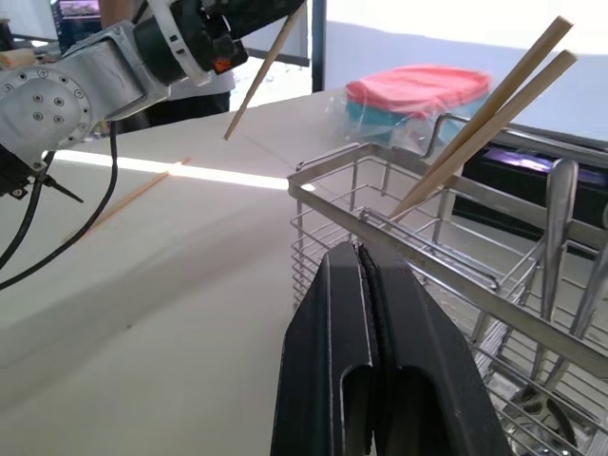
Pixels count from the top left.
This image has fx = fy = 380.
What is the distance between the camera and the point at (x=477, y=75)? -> 74 cm or so.
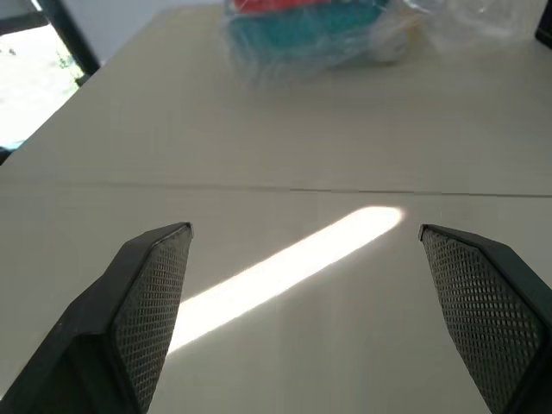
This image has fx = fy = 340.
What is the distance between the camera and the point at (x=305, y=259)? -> 21 cm or so.
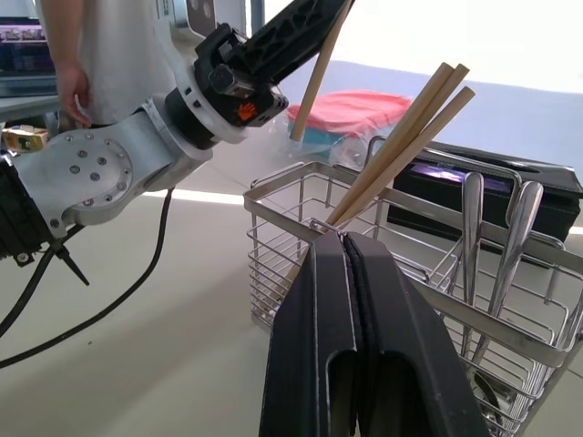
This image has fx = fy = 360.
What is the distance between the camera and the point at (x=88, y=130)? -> 22 cm or so.
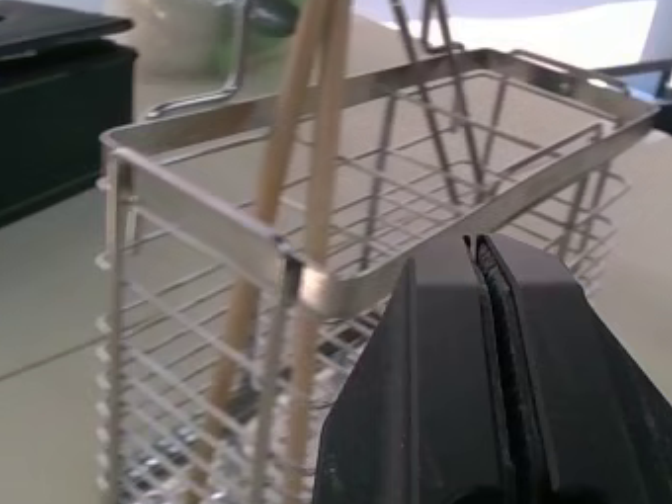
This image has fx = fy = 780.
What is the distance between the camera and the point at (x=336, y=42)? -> 21 cm or so.
